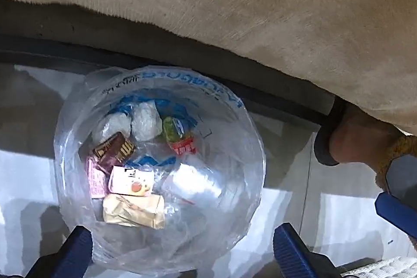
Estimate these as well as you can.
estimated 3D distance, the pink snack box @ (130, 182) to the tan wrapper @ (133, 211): 1.7 inches
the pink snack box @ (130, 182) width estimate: 1.6 inches
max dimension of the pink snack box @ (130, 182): 2.6 inches
